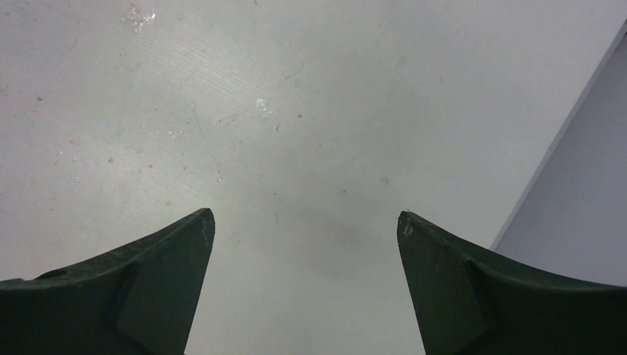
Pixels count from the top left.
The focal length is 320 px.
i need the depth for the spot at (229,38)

~35.5 centimeters

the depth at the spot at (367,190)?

~40.3 centimeters

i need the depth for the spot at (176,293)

~10.7 centimeters

